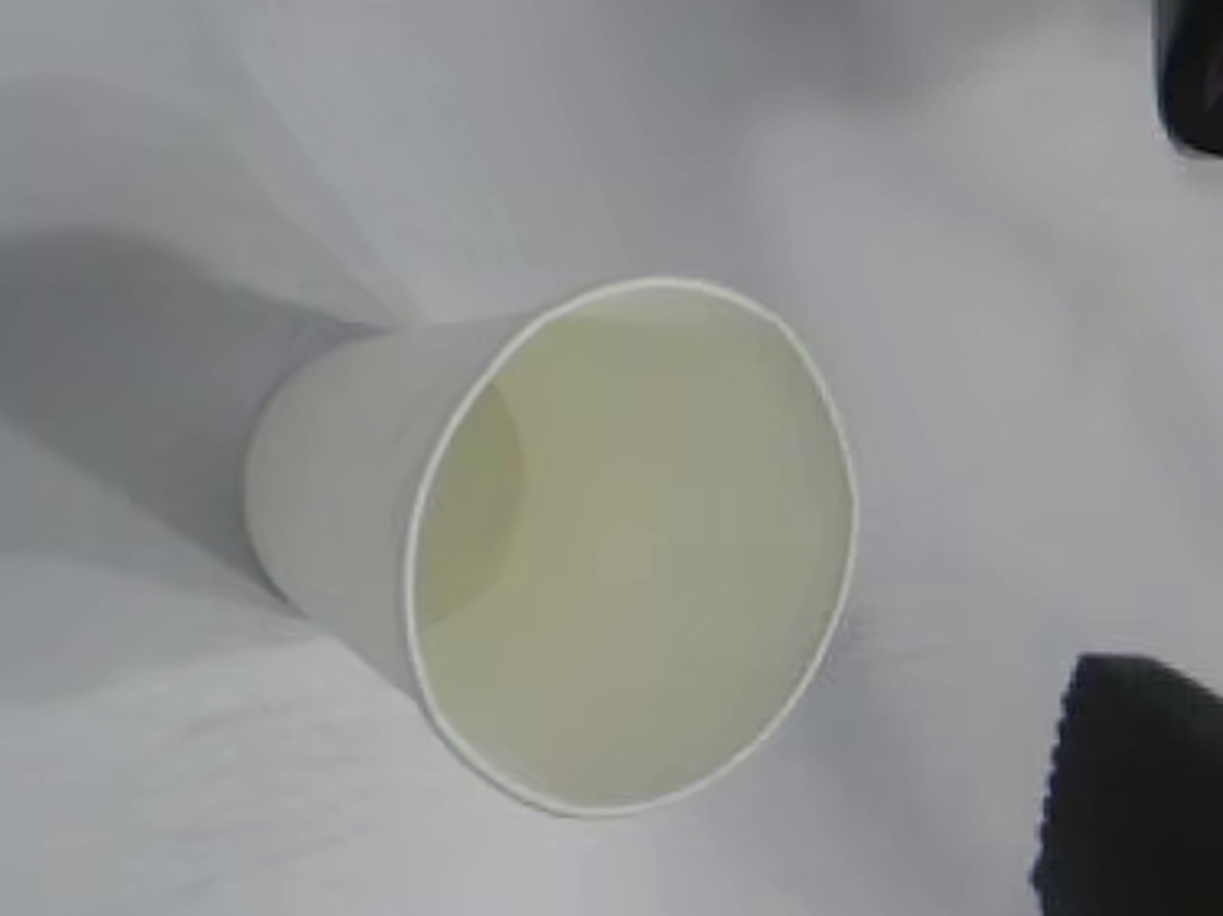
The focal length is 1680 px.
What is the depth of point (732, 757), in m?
0.222
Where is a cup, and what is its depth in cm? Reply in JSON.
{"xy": [572, 516], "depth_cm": 28.4}
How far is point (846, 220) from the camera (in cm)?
33.2
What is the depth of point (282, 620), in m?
0.276
